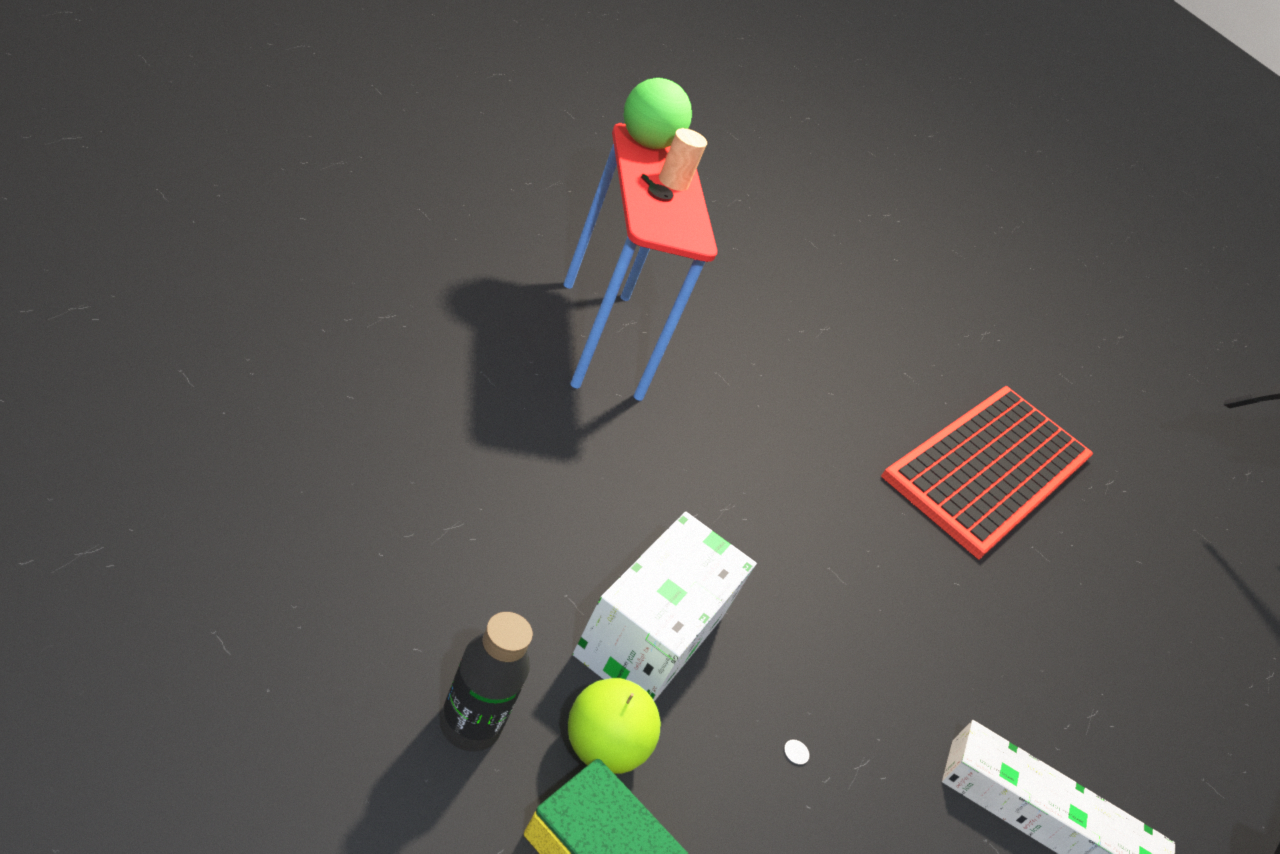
| distance between the key located at (658, 190) and the bottle located at (487, 683) | 510 millimetres |
| viewer distance to the bottle located at (487, 683) | 702 millimetres |
| the ball located at (656, 112) distance to camera | 1027 millimetres |
